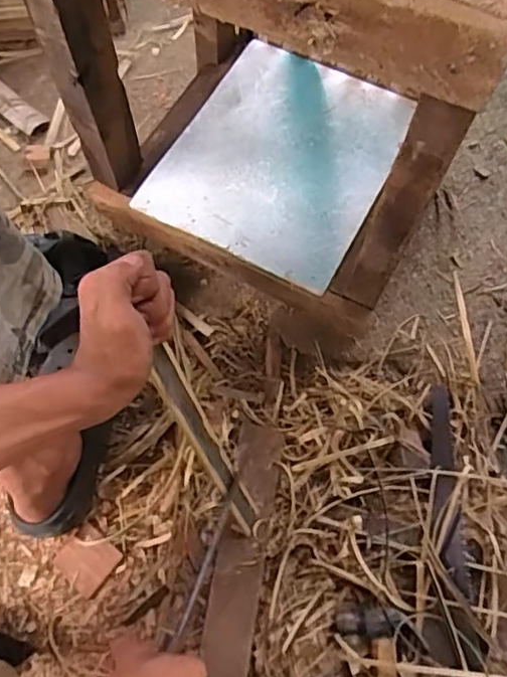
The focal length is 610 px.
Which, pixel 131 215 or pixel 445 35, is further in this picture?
pixel 131 215

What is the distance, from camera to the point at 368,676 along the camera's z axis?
70.0 cm

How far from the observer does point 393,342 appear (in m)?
0.838

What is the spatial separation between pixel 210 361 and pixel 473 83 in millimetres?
561

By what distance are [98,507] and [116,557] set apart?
0.063 metres

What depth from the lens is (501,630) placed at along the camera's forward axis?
67.3cm

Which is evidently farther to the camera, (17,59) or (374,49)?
(17,59)

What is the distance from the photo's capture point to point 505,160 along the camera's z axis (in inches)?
37.25

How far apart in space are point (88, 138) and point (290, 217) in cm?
27.3

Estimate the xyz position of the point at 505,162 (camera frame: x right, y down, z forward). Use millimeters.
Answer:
(397, -284, 944)

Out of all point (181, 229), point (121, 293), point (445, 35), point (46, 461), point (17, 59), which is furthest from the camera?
point (17, 59)

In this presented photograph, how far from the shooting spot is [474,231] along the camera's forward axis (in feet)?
2.956

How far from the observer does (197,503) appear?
0.775 m

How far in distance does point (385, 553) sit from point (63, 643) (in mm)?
382

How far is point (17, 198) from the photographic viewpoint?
2.987 ft

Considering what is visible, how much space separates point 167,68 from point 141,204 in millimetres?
381

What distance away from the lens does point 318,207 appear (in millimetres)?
785

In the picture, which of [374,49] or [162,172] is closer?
[374,49]

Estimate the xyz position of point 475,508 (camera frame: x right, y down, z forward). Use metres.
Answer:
(0.246, 0.183, 0.711)

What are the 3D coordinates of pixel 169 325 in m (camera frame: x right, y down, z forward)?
(-0.066, -0.013, 0.467)

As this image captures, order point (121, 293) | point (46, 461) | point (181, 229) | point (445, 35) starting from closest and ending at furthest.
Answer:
point (445, 35) < point (121, 293) < point (46, 461) < point (181, 229)

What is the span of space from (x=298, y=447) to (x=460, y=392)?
214mm

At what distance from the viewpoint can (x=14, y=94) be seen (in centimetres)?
99.2
